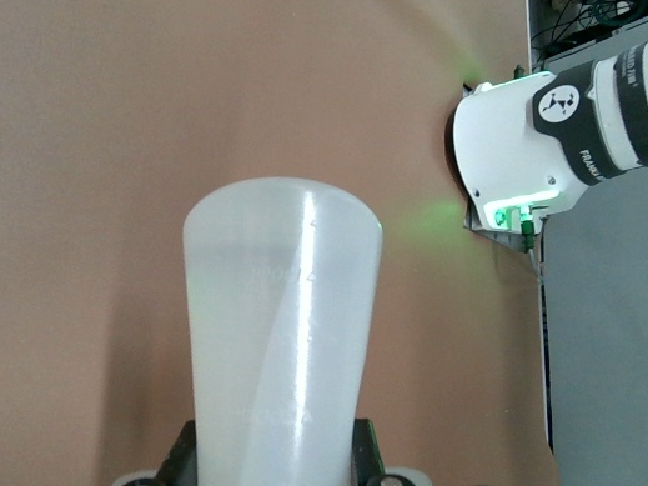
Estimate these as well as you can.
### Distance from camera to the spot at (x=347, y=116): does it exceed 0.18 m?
yes

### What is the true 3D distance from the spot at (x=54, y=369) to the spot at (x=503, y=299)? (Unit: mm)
504 mm

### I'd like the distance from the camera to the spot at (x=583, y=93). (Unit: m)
0.466 m

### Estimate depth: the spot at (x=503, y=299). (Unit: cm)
59.4 cm

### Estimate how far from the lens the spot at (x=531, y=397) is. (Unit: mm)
612 mm

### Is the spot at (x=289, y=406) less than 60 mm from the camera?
no

